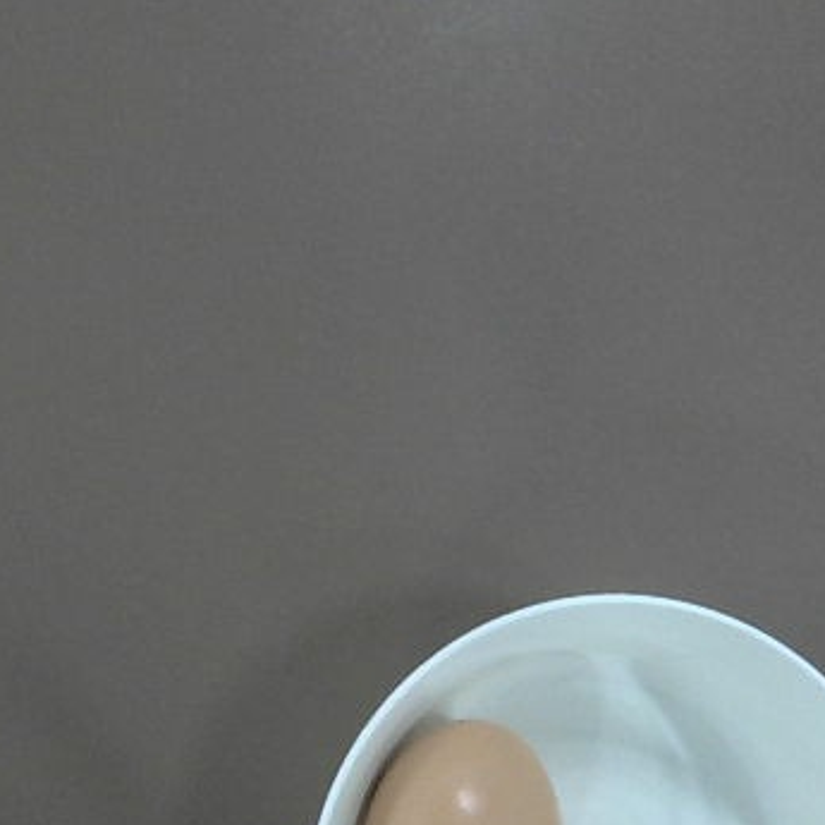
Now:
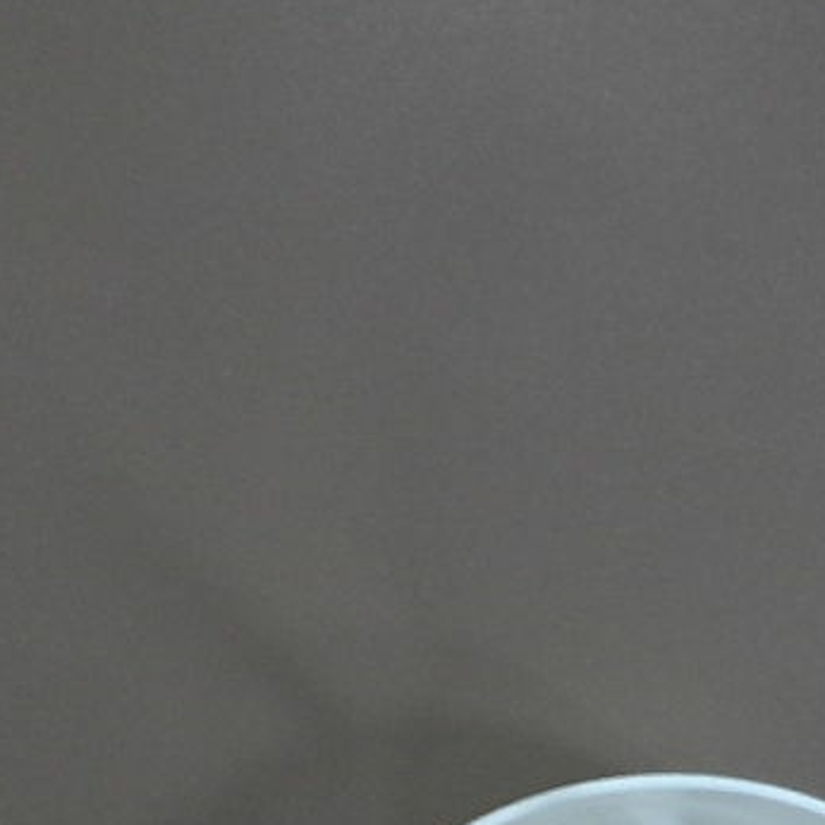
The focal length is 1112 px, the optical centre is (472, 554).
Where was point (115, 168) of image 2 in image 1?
[225, 190]
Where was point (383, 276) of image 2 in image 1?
[418, 272]
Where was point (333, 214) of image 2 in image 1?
[382, 227]
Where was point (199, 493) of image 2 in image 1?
[281, 426]
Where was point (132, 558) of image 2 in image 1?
[231, 472]
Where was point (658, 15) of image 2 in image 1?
[620, 91]
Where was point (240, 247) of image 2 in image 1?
[314, 249]
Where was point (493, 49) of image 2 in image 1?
[500, 112]
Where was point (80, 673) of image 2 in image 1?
[191, 555]
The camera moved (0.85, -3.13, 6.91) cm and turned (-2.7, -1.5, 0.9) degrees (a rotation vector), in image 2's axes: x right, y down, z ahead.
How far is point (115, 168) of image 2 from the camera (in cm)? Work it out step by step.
In image 1: (225, 190)
Lens distortion: small
Without the rotation = (225, 190) rotated by (2.7, 1.5, -0.9) degrees = (245, 137)
Shift in x = 245 − 115 = 130 px
Pixels from centre = 245 − 472 = -227 px
Depth = (focal length × move right − pixels from centre × move ahead) ÷ shift = (1112 × 0.85 − (-227) × 6.91) ÷ 130 = (945.2 − (-1568.57)) ÷ 130 = 2513.77 ÷ 130 = 19.3 cm
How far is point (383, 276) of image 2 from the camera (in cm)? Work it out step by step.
In image 1: (418, 272)
Lens distortion: small
Without the rotation = (418, 272) rotated by (2.7, 1.5, -0.9) degrees = (442, 216)
Shift in y = 216 − 276 = -60 px
Pixels from centre = 216 − 554 = -338 px
Depth = (focal length × move down − pixels from centre × move ahead) ÷ shift = (1112 × (-3.13) − (-338) × 6.91) ÷ (-60) = (-3480.56 − (-2335.58)) ÷ (-60) = -1144.98 ÷ (-60) = 19.1 cm
